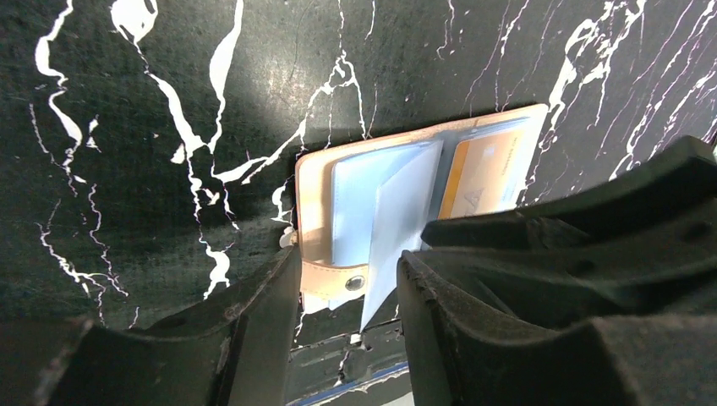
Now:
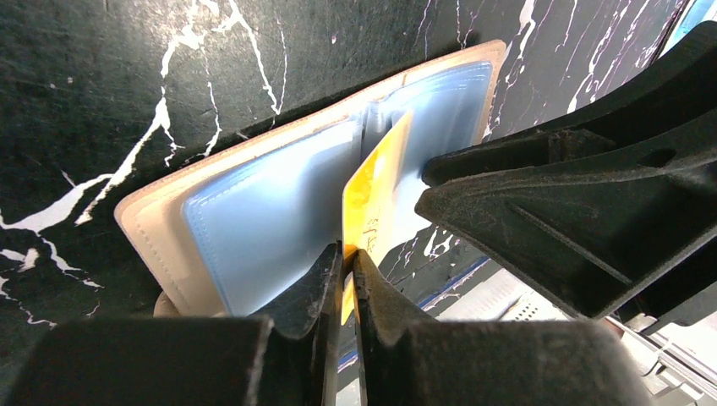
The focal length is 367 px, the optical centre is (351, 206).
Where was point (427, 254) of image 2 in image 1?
hidden
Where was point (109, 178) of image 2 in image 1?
[265, 160]
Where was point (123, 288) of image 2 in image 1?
[249, 235]
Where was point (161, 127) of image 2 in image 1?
[299, 135]
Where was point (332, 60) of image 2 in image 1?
[404, 111]
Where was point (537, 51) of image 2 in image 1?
[568, 126]
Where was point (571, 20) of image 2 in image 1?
[600, 106]
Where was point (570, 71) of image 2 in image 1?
[605, 148]
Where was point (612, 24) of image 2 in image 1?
[647, 114]
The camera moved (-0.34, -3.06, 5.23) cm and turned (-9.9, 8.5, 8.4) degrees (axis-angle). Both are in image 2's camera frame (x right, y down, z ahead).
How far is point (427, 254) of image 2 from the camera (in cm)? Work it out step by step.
Match in image 1: hidden, so can't triangulate
Estimated depth ≈ 26.6 cm
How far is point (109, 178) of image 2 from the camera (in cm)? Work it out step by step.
Match in image 1: (265, 160)
Lens distortion: small
Corrected for the turn = (265, 160) rotated by (9.9, -8.5, -8.4) degrees = (189, 108)
Shift in x = 189 - 109 = 80 px
Pixels from centre = 189 - 351 = -162 px
Depth = (focal length × move right - pixels from centre × move ahead) / shift = (367 × (-0.34) - (-162) × 5.23) / 80 = (-124.78 - (-847.26)) / 80 = 722.48 / 80 = 9.0 cm
